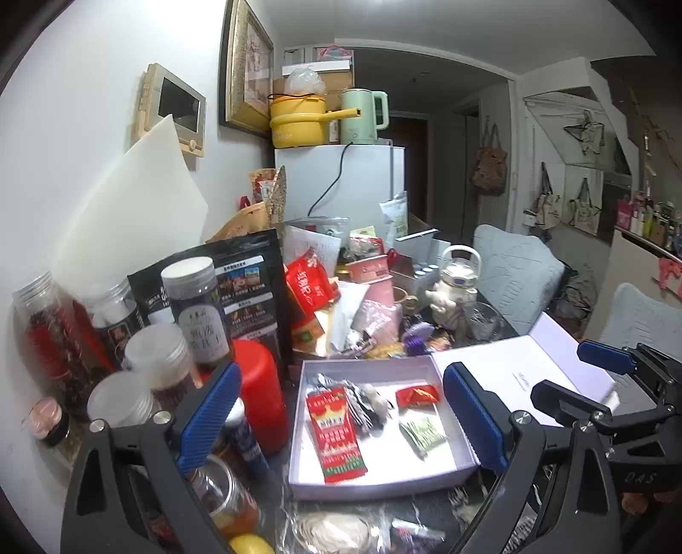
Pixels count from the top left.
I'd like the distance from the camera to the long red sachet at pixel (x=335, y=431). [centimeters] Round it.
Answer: 32 centimeters
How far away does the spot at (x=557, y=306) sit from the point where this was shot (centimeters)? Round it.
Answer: 152 centimeters
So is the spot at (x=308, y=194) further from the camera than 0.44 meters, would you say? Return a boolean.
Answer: true
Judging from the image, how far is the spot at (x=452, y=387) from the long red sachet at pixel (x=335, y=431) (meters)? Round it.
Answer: 0.27 meters
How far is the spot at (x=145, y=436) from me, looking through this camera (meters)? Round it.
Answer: 0.05 meters
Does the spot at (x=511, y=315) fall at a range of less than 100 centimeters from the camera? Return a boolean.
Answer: true
